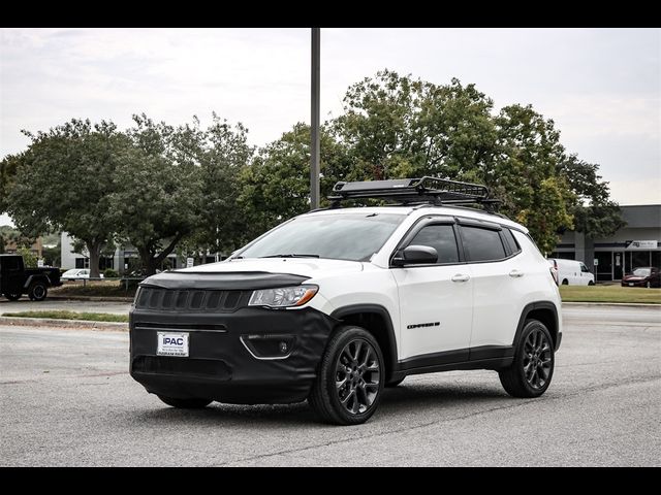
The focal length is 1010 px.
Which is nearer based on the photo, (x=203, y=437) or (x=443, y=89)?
(x=203, y=437)

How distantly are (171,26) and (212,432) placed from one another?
13.2ft

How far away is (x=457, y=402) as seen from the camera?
9.87m

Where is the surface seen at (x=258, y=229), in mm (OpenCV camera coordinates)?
(-3439, -866, 48594)

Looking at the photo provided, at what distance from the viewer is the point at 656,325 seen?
2383cm

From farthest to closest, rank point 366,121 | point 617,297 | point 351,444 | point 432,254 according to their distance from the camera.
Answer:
point 366,121
point 617,297
point 432,254
point 351,444

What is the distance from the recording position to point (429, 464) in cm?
638

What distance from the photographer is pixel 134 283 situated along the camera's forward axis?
4959 centimetres

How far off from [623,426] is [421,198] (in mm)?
3218

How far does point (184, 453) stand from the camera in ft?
22.1

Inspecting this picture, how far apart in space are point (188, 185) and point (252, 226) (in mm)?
4034

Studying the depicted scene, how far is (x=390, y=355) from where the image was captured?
8.65 metres

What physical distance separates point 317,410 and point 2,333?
1434 centimetres

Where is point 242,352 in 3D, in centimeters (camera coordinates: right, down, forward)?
(-68, 80, 779)

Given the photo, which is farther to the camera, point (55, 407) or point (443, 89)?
point (443, 89)

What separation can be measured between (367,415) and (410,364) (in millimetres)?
793

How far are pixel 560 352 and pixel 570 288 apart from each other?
33679 mm

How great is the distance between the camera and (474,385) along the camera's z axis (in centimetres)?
1148

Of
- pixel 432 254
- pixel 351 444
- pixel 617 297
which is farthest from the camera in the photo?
pixel 617 297

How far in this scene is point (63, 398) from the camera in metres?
9.94

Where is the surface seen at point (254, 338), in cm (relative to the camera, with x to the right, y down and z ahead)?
(-58, 70, 779)

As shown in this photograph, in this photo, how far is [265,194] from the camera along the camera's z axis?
150ft
